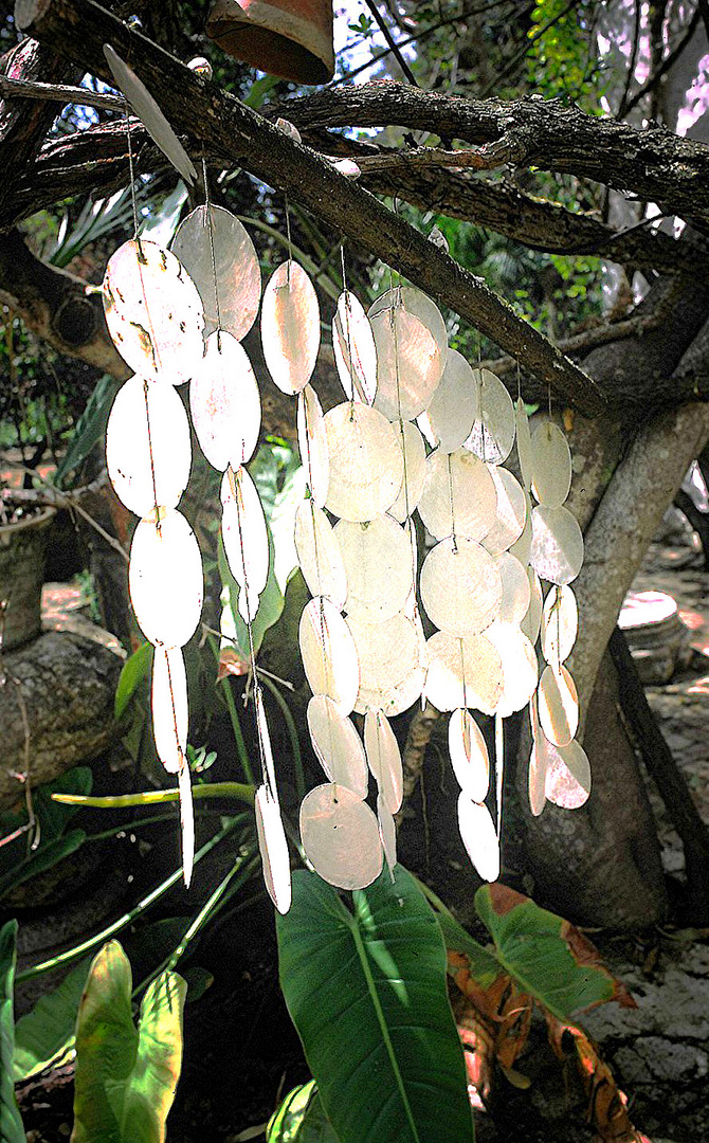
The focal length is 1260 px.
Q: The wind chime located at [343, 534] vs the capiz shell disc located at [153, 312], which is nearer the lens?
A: It looks like the capiz shell disc is nearer.
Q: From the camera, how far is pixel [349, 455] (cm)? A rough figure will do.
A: Around 69cm.
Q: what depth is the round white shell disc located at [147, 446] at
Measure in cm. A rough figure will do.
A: Roughly 62cm from the viewpoint.
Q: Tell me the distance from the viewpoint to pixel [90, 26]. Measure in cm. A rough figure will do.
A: About 63cm from the camera.
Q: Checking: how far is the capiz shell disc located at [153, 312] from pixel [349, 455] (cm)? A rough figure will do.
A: About 14cm.
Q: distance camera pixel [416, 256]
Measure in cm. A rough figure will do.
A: Looks like 87cm.
